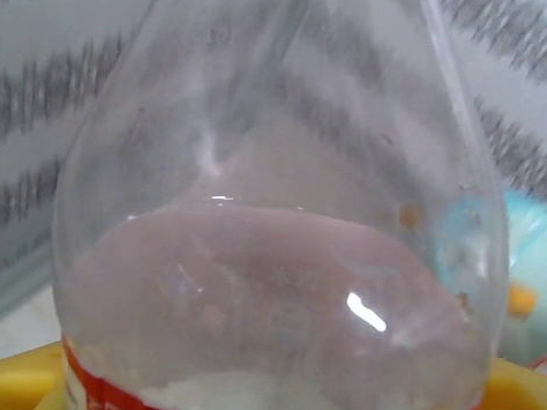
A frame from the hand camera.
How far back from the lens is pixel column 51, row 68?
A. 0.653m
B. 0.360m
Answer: B.
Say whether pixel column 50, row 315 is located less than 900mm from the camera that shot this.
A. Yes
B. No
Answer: A.
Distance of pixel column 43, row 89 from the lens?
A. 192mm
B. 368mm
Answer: B.
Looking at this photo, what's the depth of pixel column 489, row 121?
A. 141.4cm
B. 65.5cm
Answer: B.
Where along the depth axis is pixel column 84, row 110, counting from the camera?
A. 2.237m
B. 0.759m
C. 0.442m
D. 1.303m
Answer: C.
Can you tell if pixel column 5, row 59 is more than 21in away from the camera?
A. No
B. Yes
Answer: A.
